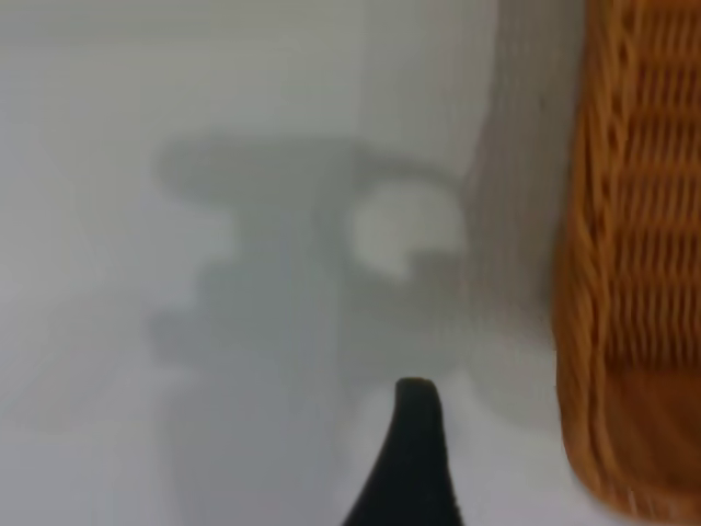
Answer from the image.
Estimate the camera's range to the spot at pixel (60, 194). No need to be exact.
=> About 30 cm.
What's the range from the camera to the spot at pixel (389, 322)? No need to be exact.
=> About 32 cm.
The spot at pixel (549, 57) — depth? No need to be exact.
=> About 32 cm.
